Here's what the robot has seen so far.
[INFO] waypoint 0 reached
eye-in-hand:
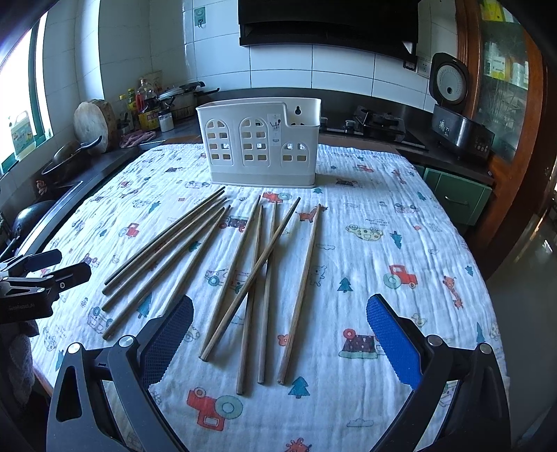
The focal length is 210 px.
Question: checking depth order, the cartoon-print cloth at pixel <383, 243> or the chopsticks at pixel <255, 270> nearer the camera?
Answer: chopsticks

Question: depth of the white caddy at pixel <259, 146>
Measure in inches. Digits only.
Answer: 12.3

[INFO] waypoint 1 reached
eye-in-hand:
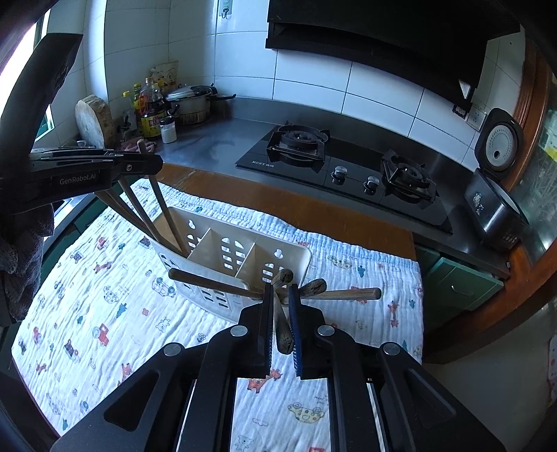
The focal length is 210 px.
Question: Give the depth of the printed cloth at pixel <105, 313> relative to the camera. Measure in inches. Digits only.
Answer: 10.7

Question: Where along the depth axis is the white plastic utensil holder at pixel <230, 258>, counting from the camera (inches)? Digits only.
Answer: 11.5

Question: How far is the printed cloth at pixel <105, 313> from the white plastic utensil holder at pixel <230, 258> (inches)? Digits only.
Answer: 10.4

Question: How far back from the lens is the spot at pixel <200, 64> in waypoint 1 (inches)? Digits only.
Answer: 31.3

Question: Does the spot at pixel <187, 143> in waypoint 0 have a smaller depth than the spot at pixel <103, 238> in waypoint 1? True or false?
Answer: False

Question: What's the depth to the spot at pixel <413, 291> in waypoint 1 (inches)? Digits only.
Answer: 14.3

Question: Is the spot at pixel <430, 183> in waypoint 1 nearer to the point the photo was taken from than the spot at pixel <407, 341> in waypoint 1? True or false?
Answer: False

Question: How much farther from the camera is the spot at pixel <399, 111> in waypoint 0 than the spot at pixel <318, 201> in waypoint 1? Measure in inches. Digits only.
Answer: 13.9

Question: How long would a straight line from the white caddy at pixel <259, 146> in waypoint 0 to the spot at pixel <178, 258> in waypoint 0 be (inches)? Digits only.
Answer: 8.0

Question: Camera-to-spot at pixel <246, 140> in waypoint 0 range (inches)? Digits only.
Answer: 12.0

